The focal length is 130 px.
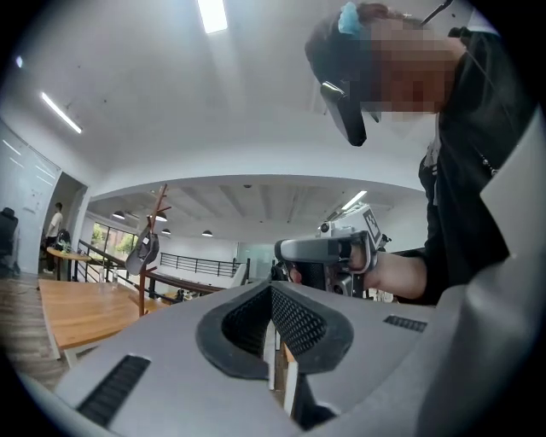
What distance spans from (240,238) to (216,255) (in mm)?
1704

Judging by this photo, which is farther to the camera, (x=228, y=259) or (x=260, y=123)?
(x=228, y=259)

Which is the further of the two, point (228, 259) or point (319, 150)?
point (228, 259)

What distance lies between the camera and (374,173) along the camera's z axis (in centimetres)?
133.1

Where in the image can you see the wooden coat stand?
[142,288]

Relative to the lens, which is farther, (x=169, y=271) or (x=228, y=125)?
(x=169, y=271)

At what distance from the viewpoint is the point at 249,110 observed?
63.98 inches

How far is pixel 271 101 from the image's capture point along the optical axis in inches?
61.21

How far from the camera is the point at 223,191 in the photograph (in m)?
4.40

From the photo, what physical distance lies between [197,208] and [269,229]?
3856 millimetres

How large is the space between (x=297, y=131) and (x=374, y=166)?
113.6 cm

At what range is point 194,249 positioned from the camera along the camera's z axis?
6762mm

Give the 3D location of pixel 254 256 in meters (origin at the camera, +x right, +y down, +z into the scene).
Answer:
(-0.967, 2.310, 7.430)

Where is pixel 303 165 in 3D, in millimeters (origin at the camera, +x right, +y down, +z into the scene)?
(367, -598, 1381)

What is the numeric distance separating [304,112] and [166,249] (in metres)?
9.33

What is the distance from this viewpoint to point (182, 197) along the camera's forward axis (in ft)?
15.66

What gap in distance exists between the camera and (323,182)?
1461 mm

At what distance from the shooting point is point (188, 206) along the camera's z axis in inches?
218.19
